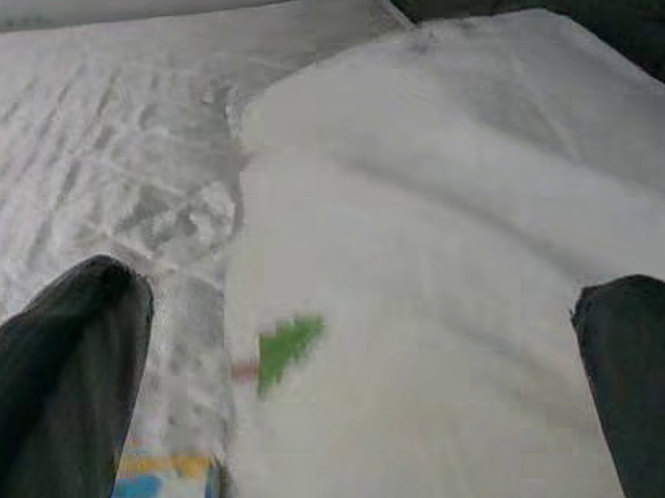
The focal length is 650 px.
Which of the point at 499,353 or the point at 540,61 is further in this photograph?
the point at 540,61

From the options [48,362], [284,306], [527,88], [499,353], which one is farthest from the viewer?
[527,88]

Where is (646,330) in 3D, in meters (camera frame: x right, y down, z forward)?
(0.040, 0.011, 0.085)

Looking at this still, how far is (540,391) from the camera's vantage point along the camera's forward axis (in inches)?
8.92

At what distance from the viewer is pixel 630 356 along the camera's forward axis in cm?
8.9

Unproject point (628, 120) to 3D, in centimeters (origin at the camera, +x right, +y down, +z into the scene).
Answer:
(15.0, -6.5, 33.9)

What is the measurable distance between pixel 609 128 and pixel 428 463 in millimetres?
198

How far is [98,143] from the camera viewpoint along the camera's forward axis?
2.657 ft

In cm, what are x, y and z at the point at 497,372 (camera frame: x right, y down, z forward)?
(5.9, 4.5, 23.6)

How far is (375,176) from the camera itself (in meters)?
0.344

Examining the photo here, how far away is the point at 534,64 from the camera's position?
1.353ft

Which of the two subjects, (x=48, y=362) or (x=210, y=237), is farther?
(x=210, y=237)

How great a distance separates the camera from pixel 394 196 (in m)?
0.322

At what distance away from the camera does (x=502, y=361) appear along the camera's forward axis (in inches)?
9.37

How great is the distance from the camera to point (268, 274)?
354mm

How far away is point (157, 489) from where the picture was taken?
378 millimetres

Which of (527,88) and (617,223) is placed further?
(527,88)

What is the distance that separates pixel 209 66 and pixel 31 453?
102.9 centimetres

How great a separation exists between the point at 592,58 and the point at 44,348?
461 millimetres

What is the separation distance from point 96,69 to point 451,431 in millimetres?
1001

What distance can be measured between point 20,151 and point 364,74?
0.531 m

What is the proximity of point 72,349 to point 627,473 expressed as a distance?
74 millimetres

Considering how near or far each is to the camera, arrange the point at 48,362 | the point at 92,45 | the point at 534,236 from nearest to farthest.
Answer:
1. the point at 48,362
2. the point at 534,236
3. the point at 92,45
